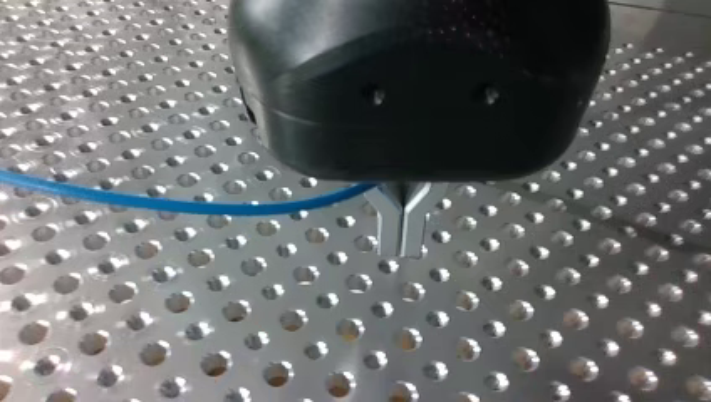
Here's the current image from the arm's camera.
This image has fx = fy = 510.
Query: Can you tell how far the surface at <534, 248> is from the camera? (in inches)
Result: 8.2
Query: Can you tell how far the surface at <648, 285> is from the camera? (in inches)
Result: 7.9
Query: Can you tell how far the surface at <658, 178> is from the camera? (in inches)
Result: 9.7
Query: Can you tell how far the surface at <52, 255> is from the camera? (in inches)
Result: 7.4
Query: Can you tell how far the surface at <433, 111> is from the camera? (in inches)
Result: 3.2
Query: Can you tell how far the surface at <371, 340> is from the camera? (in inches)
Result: 6.8
